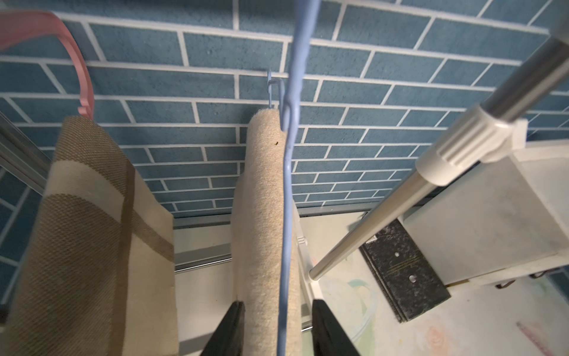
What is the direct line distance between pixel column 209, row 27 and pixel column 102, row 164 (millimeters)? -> 178 millimeters
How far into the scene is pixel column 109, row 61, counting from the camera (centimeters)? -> Around 23.5 centimeters.
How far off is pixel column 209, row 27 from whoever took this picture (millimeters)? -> 225 millimeters from the camera.
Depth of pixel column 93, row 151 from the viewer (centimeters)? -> 18.9 centimeters from the camera.
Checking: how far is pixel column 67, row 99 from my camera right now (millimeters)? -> It's roughly 260 millimeters from the lens.
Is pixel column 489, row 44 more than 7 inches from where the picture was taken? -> yes
